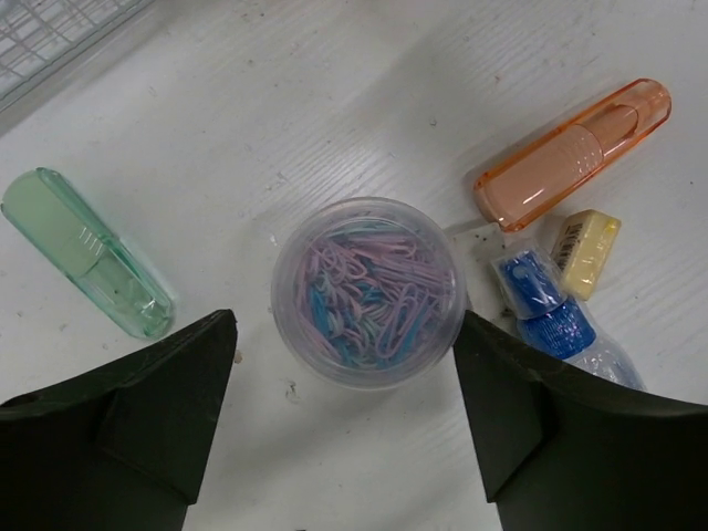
Question: If you average the pixel positions of the green highlighter at (90, 268) and the orange highlighter at (574, 154), is the result to the left or right of the green highlighter at (90, 268)?
Answer: right

Question: Picture a shutter sliding up over the image from the bottom. Which gets covered first: the green highlighter at (90, 268) or the orange highlighter at (574, 154)?
Answer: the green highlighter

Question: After the green highlighter at (90, 268) and the orange highlighter at (574, 154) trade places, the orange highlighter at (574, 154) ends up on which side of where it started in the image, left or right?
Answer: left

Question: If this image were a map with north pointing up, which of the green highlighter at (90, 268) or the orange highlighter at (574, 154) would lie further north?
Answer: the orange highlighter

Question: Which side of the image centre has room free of the little yellow block at (586, 252), right or left?
Answer: left

